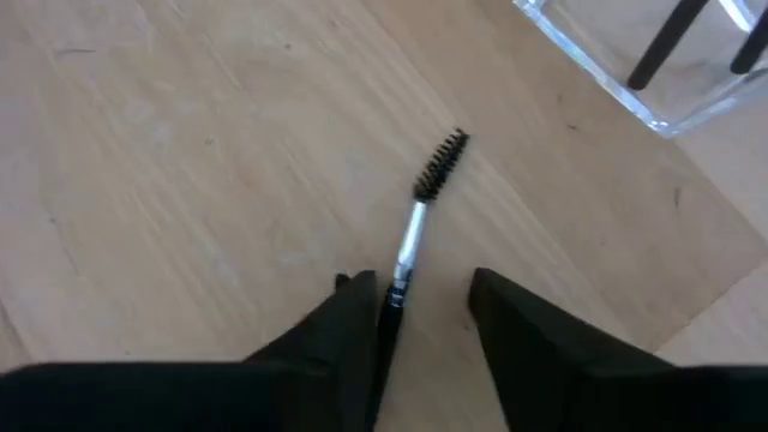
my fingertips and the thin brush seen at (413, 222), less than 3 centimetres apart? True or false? true
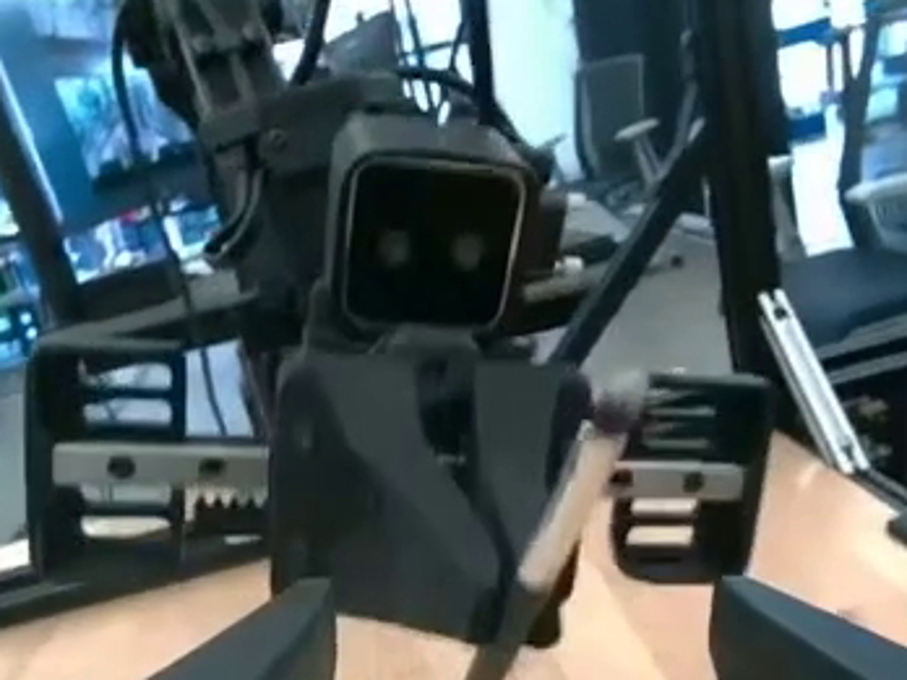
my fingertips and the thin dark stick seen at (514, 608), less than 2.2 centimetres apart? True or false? false
